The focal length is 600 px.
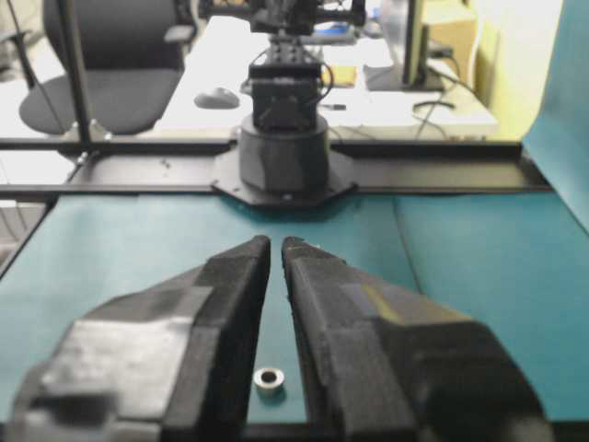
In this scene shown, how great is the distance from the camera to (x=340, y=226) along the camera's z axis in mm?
671

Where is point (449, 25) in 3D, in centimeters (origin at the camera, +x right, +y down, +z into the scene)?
(43.0, -55.3, 161.9)

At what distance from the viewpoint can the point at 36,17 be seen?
2.60 metres

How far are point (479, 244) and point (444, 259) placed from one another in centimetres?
5.3

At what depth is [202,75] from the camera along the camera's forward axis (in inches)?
47.64

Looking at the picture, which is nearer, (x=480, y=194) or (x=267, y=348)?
(x=267, y=348)

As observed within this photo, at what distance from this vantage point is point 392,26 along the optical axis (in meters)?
1.20

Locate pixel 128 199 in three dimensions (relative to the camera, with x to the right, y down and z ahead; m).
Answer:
(-0.195, -0.036, 0.720)

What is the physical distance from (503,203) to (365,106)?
0.43 meters

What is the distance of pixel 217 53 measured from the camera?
135.8 centimetres

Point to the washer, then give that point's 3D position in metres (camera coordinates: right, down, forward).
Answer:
(269, 379), at (-0.017, 0.117, 0.464)

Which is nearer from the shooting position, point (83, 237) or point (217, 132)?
point (83, 237)

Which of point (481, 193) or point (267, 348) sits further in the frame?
point (481, 193)

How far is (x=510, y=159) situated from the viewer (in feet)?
2.72

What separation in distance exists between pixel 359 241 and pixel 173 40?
1325 mm

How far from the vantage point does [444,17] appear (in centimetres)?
164.9

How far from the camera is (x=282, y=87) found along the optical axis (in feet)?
1.98

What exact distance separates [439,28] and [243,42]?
550mm
